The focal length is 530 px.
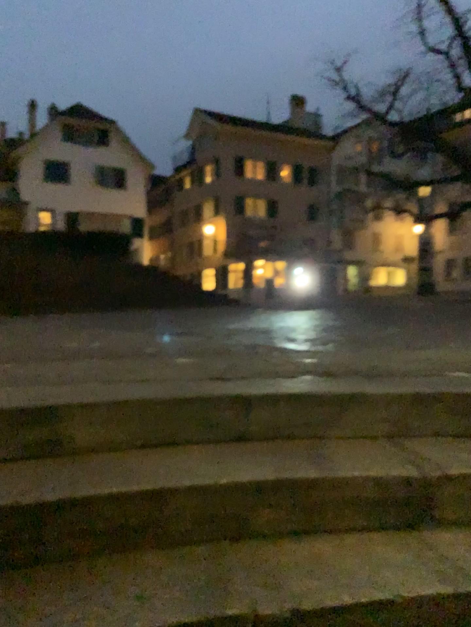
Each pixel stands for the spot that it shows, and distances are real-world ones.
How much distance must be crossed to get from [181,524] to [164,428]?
0.37m

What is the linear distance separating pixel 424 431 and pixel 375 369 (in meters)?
0.46

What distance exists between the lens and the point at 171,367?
2.27 meters

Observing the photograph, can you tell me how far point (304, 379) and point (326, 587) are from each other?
0.80 metres

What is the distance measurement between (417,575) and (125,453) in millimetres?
836

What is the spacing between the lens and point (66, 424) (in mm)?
1578

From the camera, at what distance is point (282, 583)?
1174 millimetres

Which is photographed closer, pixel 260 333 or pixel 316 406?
pixel 316 406

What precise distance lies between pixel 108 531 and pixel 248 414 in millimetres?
627

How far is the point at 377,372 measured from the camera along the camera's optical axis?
2166 mm

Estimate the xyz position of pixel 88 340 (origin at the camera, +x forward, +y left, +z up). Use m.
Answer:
(3.70, 1.02, -0.24)

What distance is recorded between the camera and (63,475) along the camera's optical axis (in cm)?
137

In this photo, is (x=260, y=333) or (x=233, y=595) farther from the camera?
(x=260, y=333)

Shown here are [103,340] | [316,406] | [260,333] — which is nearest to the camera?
[316,406]

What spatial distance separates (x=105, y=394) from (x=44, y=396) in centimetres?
18

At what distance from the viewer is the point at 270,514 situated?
55.7 inches

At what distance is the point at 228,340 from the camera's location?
3.68 metres

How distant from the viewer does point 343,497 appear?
143 cm

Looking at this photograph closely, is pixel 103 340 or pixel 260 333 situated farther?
pixel 260 333

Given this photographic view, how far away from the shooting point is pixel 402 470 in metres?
1.50

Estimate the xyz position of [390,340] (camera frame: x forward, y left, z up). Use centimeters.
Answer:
(341, -100, -22)

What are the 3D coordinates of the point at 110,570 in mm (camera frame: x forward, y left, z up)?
(1215, 285, -607)

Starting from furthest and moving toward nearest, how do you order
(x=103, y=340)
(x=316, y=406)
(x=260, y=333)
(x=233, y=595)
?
1. (x=260, y=333)
2. (x=103, y=340)
3. (x=316, y=406)
4. (x=233, y=595)
